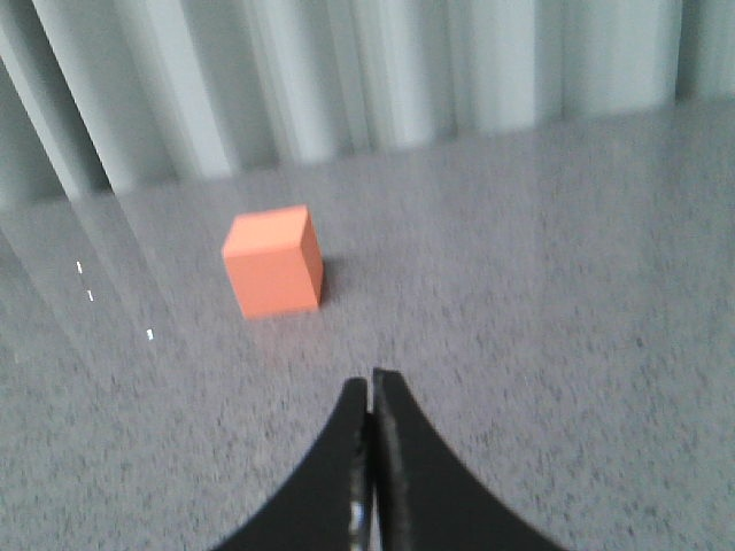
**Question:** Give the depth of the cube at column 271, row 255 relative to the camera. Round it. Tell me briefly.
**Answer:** The cube at column 271, row 255 sits 41 centimetres from the camera.

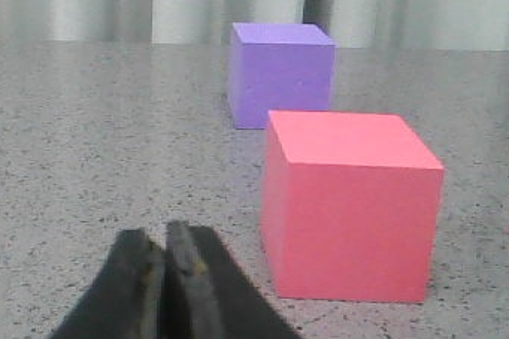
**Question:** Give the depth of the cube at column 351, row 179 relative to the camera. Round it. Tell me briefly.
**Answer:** The cube at column 351, row 179 sits 28 centimetres from the camera.

